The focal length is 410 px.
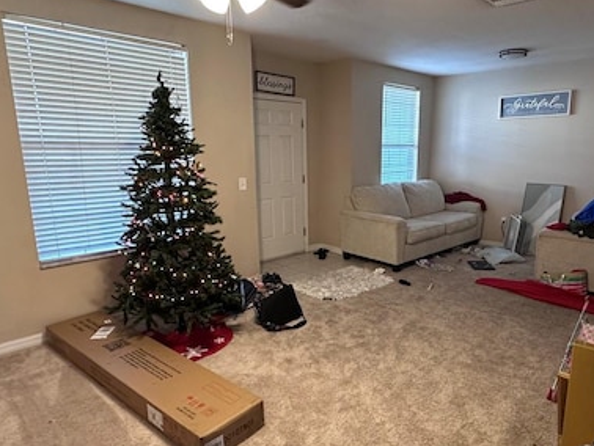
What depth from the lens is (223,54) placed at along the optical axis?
3.82 metres

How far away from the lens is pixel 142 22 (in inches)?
132

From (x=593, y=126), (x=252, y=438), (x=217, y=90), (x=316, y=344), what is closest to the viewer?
(x=252, y=438)

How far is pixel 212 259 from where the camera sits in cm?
293

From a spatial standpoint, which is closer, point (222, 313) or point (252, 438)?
point (252, 438)

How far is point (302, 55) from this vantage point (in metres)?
4.88

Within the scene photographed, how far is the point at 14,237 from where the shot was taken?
2.98 m

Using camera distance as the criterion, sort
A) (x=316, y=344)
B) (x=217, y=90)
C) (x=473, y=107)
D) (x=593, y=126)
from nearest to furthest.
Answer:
1. (x=316, y=344)
2. (x=217, y=90)
3. (x=593, y=126)
4. (x=473, y=107)

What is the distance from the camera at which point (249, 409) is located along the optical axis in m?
2.02

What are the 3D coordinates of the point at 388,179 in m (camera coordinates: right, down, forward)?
(1.34, -0.61, 5.80)

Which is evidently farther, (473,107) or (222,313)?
(473,107)

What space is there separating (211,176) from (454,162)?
12.6 ft

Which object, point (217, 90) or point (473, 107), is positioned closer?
point (217, 90)

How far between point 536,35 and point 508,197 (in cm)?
236

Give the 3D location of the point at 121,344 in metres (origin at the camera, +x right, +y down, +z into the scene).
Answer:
(-1.10, 0.79, 2.76)

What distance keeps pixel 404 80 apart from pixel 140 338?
465 centimetres

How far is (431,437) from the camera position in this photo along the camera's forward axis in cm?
195

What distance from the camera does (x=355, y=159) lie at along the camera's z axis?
17.0 ft

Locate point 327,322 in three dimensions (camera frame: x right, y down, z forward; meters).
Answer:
(0.27, 0.80, 3.27)

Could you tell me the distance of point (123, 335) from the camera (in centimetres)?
292

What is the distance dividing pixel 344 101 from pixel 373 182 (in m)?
1.13

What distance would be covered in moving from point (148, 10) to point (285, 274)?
8.95ft

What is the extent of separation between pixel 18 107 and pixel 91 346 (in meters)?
1.63
